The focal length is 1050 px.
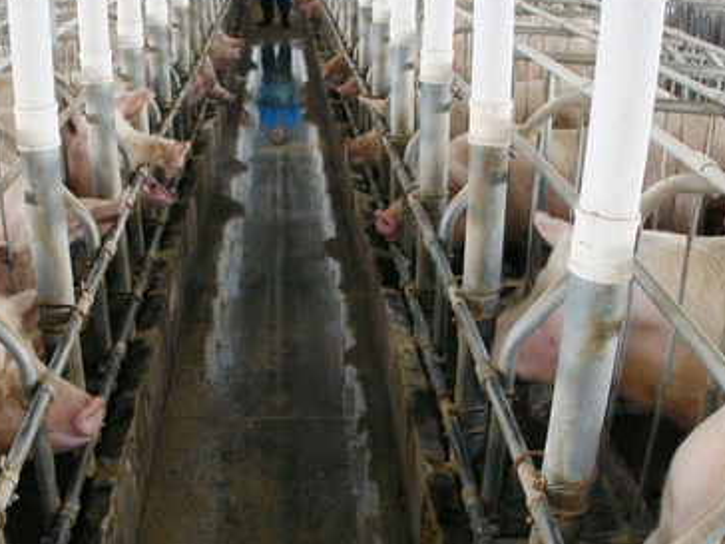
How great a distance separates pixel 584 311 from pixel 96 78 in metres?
3.58

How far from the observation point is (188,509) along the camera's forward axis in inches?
193

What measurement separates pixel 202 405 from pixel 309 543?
1.42 m

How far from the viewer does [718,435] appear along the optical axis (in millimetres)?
3236

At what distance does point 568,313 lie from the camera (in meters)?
2.89

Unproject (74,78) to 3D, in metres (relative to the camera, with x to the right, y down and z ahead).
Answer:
(-2.55, -1.72, 9.13)

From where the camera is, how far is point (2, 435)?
169 inches

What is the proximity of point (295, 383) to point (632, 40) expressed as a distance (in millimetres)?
4015

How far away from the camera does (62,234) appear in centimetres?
452

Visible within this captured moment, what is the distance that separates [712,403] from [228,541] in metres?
2.12

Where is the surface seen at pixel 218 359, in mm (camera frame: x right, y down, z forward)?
(-899, 544, 6436)

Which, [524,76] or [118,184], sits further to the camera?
[524,76]

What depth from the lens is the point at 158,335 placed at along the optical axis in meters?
5.76

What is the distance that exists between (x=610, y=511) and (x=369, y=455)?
4.74 ft

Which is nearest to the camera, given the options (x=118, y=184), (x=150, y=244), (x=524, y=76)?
(x=118, y=184)

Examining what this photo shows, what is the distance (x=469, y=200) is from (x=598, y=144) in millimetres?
1996

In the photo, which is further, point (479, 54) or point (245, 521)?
point (245, 521)

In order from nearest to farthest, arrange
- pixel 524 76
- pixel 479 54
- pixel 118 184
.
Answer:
pixel 479 54, pixel 118 184, pixel 524 76

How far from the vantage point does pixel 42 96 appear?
4163 millimetres

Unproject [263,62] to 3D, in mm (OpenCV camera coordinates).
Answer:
(-1681, -3525, 17707)

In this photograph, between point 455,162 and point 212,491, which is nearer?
point 212,491

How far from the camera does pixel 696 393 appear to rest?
4390 millimetres

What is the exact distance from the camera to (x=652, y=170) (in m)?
6.31
